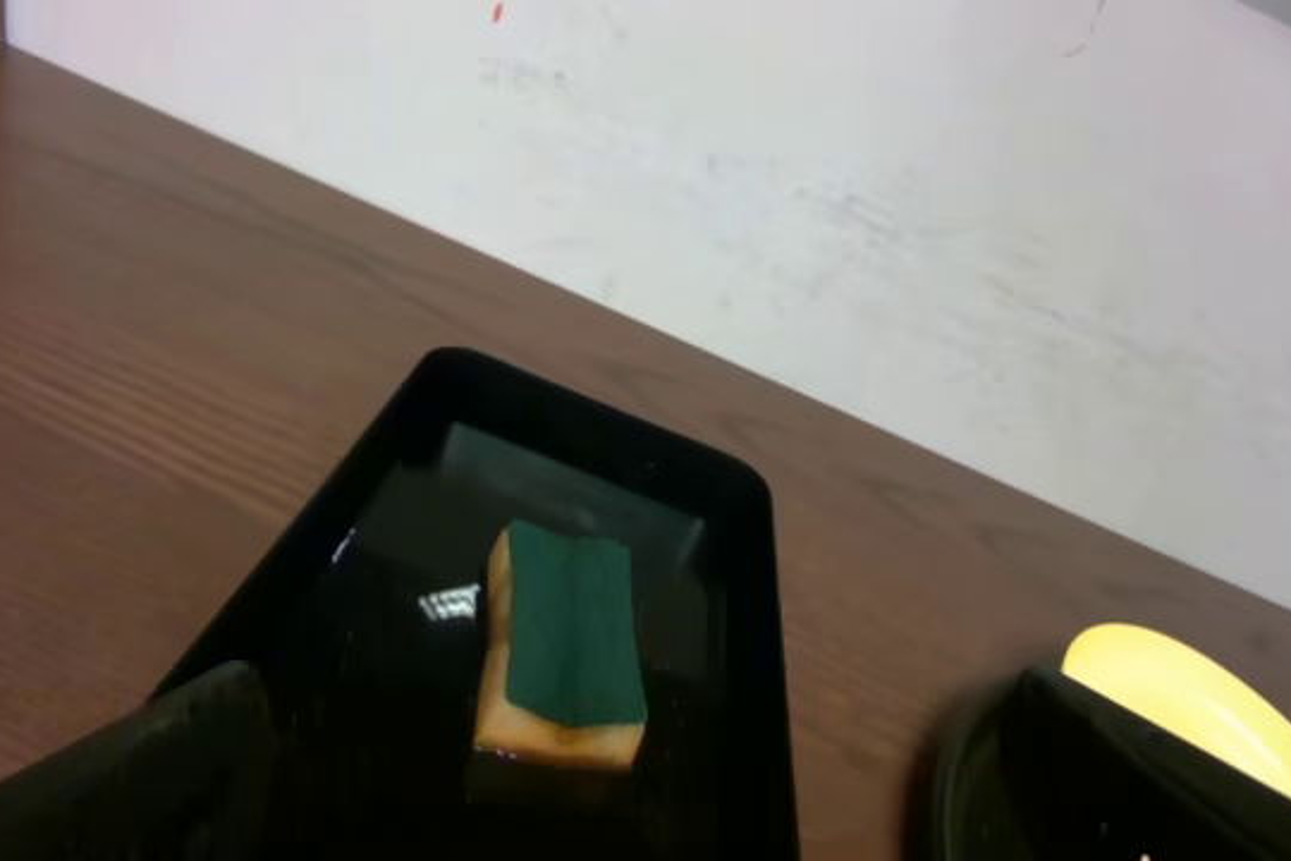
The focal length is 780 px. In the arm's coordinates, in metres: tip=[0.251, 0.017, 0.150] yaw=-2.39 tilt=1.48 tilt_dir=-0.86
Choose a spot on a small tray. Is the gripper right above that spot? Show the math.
Small tray: at (352, 618)
Spot straight below the gripper: below the image
Gap right in the image ≈ -0.047 m
Gap up in the image ≈ 0.147 m
Image right, in the arm's axes = (cos(yaw), sin(yaw)) = (cos(-2.39), sin(-2.39)) = (-0.731, -0.683)
Image up, in the arm's axes = (-sin(yaw), cos(yaw)) = (0.683, -0.731)
Move = gap right × image right + gap up × image up = -0.047 × (-0.731, -0.683) + 0.147 × (0.683, -0.731) = (0.135, -0.075) m
Target = tip + move = (0.251, 0.017) + (0.135, -0.075) = (0.386, -0.058) m
Length of the move = √(0.135² + (-0.075)²) = 0.154 m
Lined up (within 0.02 m)? 0.154 ≥ 0.02, so no
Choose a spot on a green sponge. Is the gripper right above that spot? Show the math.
Green sponge: at (574, 678)
Spot straight below the gripper: below the image
Gap right in the image ≈ 0.031 m
Gap up in the image ≈ 0.119 m
Image right, in the arm's axes = (cos(yaw), sin(yaw)) = (cos(-2.39), sin(-2.39)) = (-0.731, -0.683)
Image up, in the arm's axes = (-sin(yaw), cos(yaw)) = (0.683, -0.731)
Move = gap right × image right + gap up × image up = 0.031 × (-0.731, -0.683) + 0.119 × (0.683, -0.731) = (0.059, -0.108) m
Target = tip + move = (0.251, 0.017) + (0.059, -0.108) = (0.310, -0.091) m
Length of the move = √(0.059² + (-0.108)²) = 0.123 m
Lined up (within 0.02 m)? 0.123 ≥ 0.02, so no
